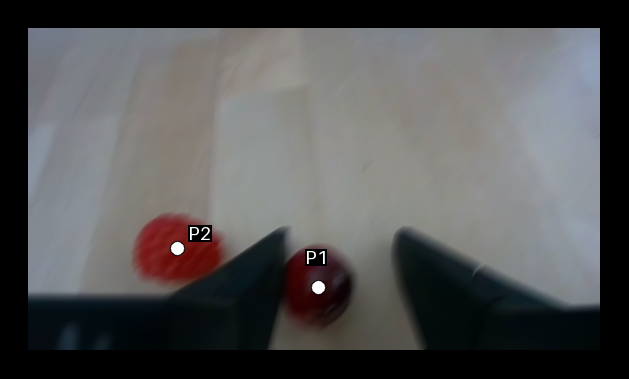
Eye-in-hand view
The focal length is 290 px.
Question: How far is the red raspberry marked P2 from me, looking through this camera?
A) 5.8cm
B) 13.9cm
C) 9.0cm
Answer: C) 9.0cm

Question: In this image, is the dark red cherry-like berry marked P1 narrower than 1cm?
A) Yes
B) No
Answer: B) No

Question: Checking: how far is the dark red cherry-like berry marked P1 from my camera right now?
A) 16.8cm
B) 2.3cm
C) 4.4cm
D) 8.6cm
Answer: D) 8.6cm

